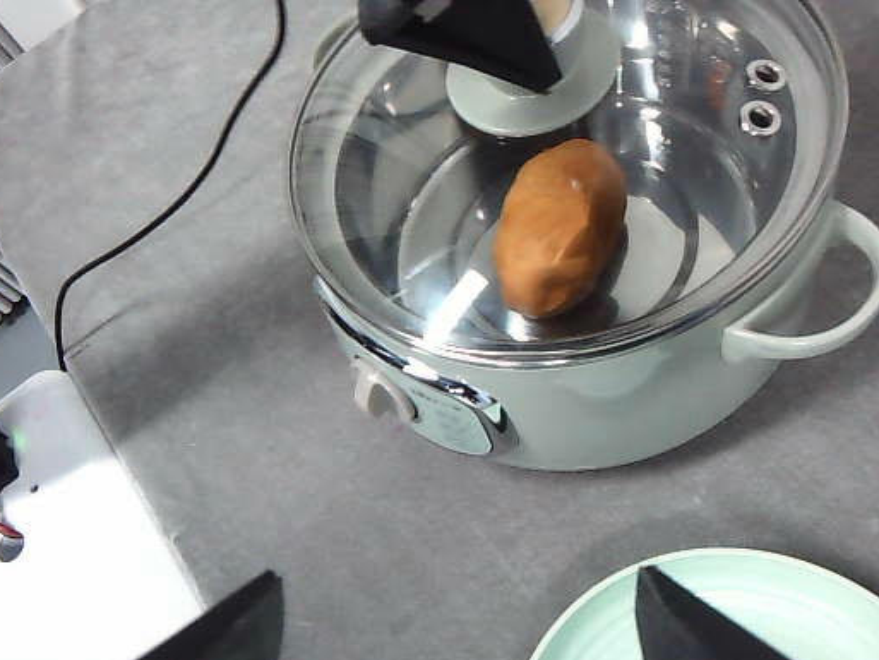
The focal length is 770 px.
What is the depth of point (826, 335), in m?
0.28
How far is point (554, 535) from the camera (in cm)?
40.4
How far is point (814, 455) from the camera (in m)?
0.39
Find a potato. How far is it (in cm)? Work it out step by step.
Position in the image: (562, 222)
Endpoints: (526, 316), (591, 141)
Size in the image = √((591 - 526)² + (316 - 141)²) = 187 px
Real size ≈ 9.1 cm
Depth = focal length · real size / size in the image = 770 · 9.1 / 187 = 37.5 cm
